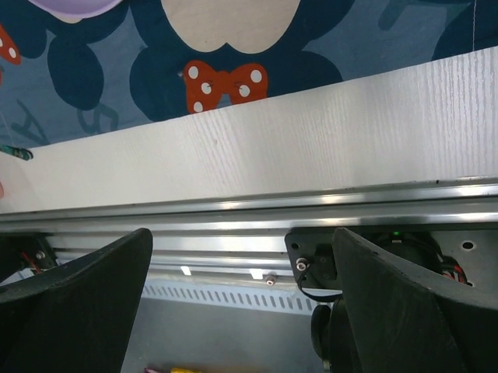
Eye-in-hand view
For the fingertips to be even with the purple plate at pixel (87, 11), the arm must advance 18.1 centimetres.
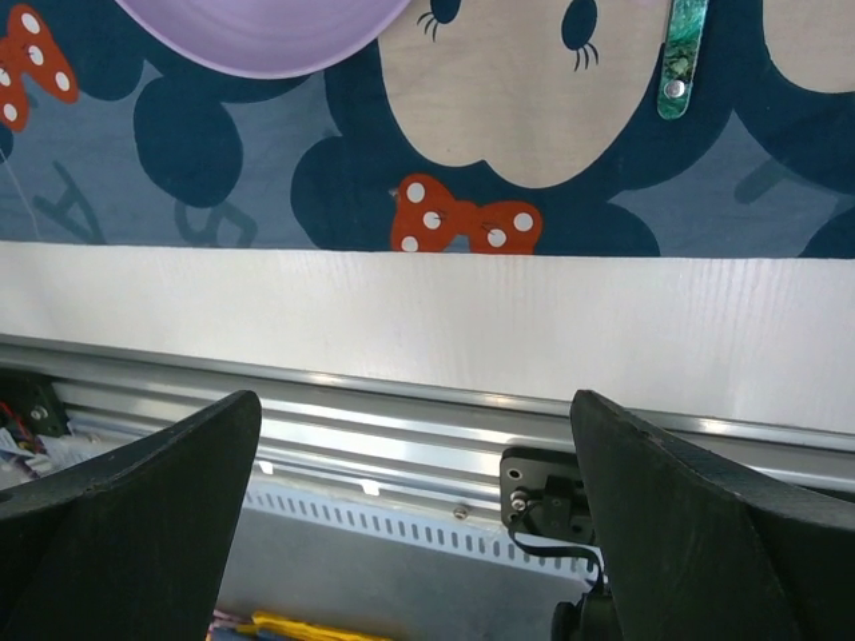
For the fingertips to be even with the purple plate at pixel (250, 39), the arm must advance 17.4 centimetres.
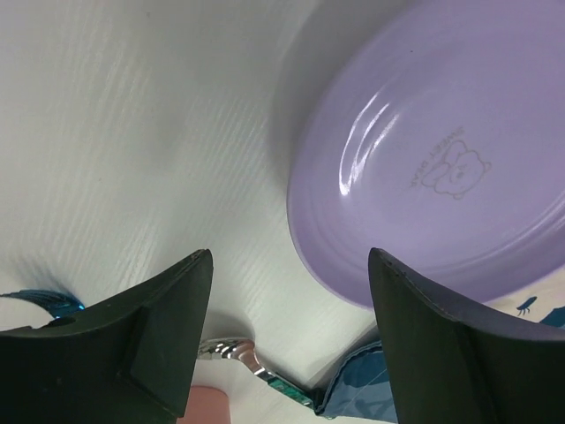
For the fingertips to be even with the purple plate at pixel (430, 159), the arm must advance 6.4 centimetres.
